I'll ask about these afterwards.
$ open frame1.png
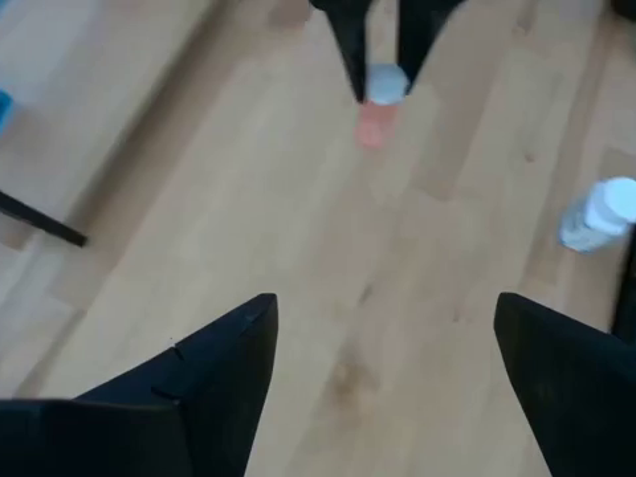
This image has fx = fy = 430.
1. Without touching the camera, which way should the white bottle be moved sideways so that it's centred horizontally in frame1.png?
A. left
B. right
A
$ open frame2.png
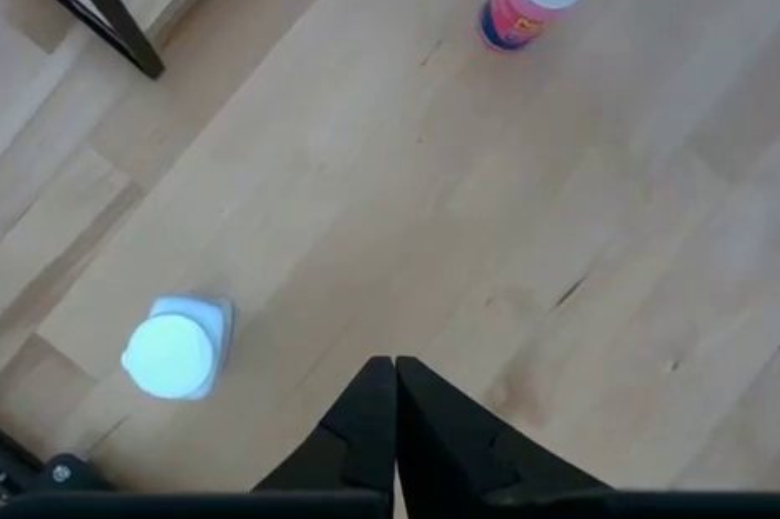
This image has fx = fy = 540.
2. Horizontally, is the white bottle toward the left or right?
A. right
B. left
B
